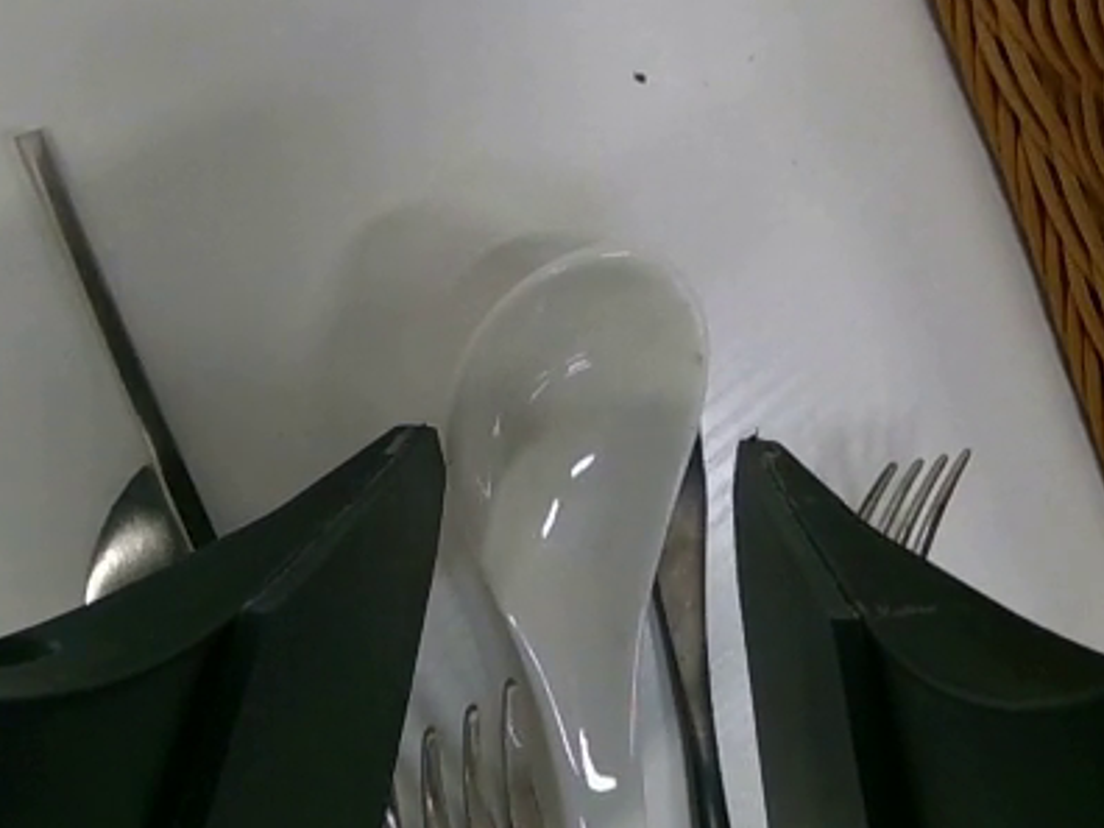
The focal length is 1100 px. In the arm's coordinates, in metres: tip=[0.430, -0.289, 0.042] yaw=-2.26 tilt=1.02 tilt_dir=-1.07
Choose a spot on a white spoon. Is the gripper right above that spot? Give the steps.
White spoon: at (575, 416)
Spot straight below the gripper: (539, 452)
Gap right in the image ≈ 0.006 m
Gap up in the image ≈ 0.006 m
Image right, in the arm's axes = (cos(yaw), sin(yaw)) = (cos(-2.26), sin(-2.26)) = (-0.636, -0.772)
Image up, in the arm's axes = (-sin(yaw), cos(yaw)) = (0.772, -0.636)
Move = gap right × image right + gap up × image up = 0.006 × (-0.636, -0.772) + 0.006 × (0.772, -0.636) = (0.001, -0.008) m
Target = tip + move = (0.430, -0.289) + (0.001, -0.008) = (0.431, -0.297) m
Distance to move = √(0.001² + (-0.008)²) = 0.008 m
Lined up (within 0.02 m)? 0.008 < 0.02, so yes
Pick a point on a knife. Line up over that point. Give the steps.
Knife: at (681, 589)
Spot straight below the gripper: (539, 452)
Gap right in the image ≈ 0.035 m
Gap up in the image ≈ -0.025 m
Image right, in the arm's axes = (cos(yaw), sin(yaw)) = (cos(-2.26), sin(-2.26)) = (-0.636, -0.772)
Image up, in the arm's axes = (-sin(yaw), cos(yaw)) = (0.772, -0.636)
Move = gap right × image right + gap up × image up = 0.035 × (-0.636, -0.772) + (-0.025) × (0.772, -0.636) = (-0.042, -0.011) m
Target = tip + move = (0.430, -0.289) + (-0.042, -0.011) = (0.388, -0.300) m
Distance to move = √((-0.042)² + (-0.011)²) = 0.043 m
Lined up already (within 0.02 m)? 0.043 ≥ 0.02, so no
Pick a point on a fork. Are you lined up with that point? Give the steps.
Fork: at (904, 506)
Spot straight below the gripper: (539, 452)
Gap right in the image ≈ 0.088 m
Gap up in the image ≈ -0.013 m
Image right, in the arm's axes = (cos(yaw), sin(yaw)) = (cos(-2.26), sin(-2.26)) = (-0.636, -0.772)
Image up, in the arm's axes = (-sin(yaw), cos(yaw)) = (0.772, -0.636)
Move = gap right × image right + gap up × image up = 0.088 × (-0.636, -0.772) + (-0.013) × (0.772, -0.636) = (-0.066, -0.060) m
Target = tip + move = (0.430, -0.289) + (-0.066, -0.060) = (0.364, -0.349) m
Distance to move = √((-0.066)² + (-0.060)²) = 0.089 m
Lined up (within 0.02 m)? 0.089 ≥ 0.02, so no
